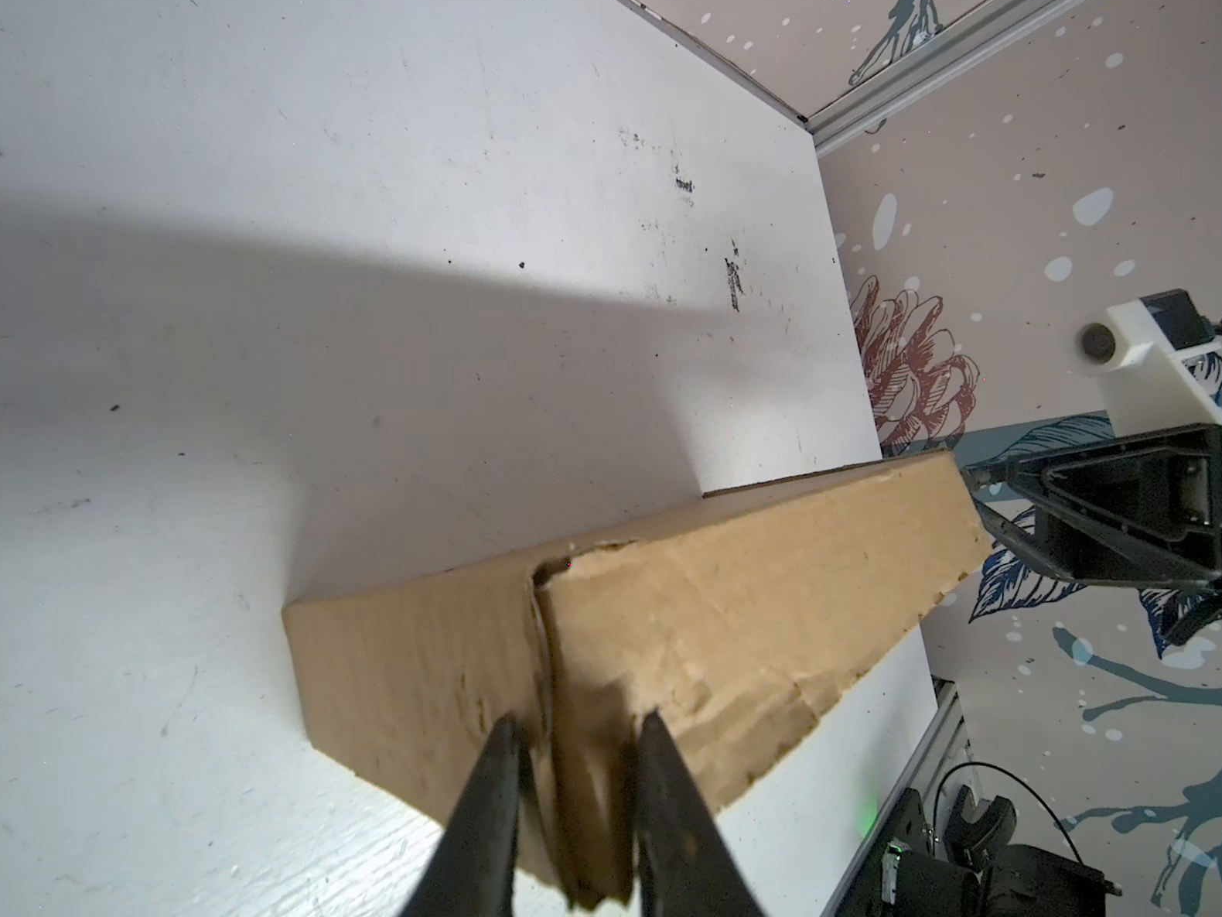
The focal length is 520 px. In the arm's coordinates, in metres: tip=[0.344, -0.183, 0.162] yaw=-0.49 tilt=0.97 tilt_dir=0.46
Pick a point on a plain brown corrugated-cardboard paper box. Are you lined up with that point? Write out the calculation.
Plain brown corrugated-cardboard paper box: pixel (719, 612)
Going straight down, the gripper lands at: (570, 743)
Offset right in the image ≈ 0.040 m
Offset up in the image ≈ 0.021 m
Image right, in the arm's axes = (cos(yaw), sin(yaw)) = (cos(-0.49), sin(-0.49)) = (0.882, -0.471)
Image up, in the arm's axes = (-sin(yaw), cos(yaw)) = (0.471, 0.882)
Move = offset right × image right + offset up × image up = 0.040 × (0.882, -0.471) + 0.021 × (0.471, 0.882) = (0.045, 0.000) m
Target = tip + move = (0.344, -0.183) + (0.045, 0.000) = (0.389, -0.183) m
Distance to move = √(0.045² + 0.000²) = 0.045 m
Lined up (within 0.02 m)? 0.045 ≥ 0.02, so no
